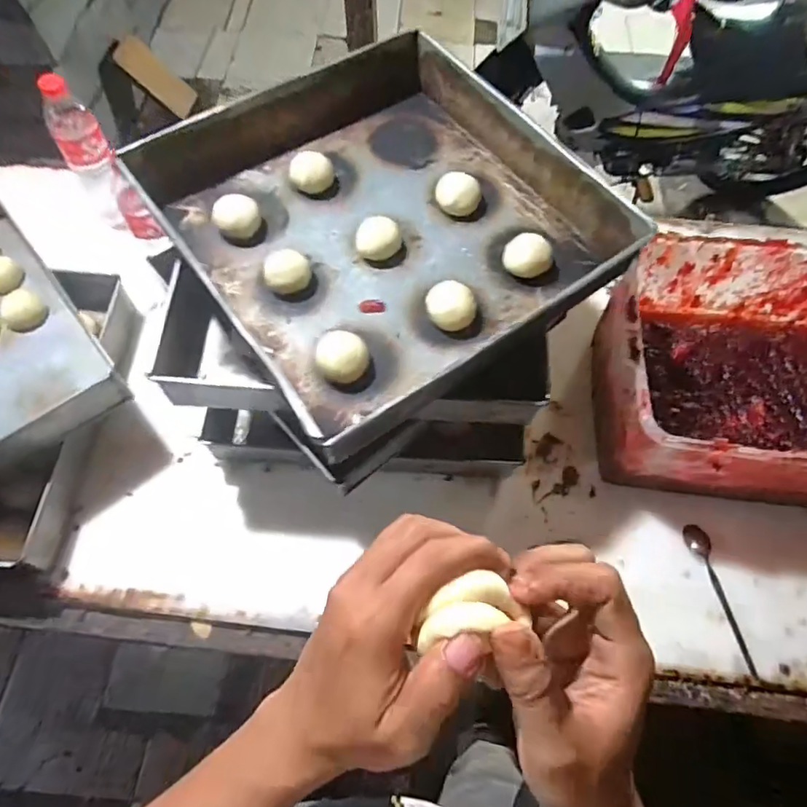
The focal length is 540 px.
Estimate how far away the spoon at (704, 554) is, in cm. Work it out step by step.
Opposite edges: (684, 526), (759, 680)
Physical span across the line of sight ≈ 20.6 cm
Apparent span = √((759 - 684)² + (680 - 526)²) = 171 px
Depth = focal length × physical span / apparent span = 540 × 20.6 / 171 = 65.1 cm
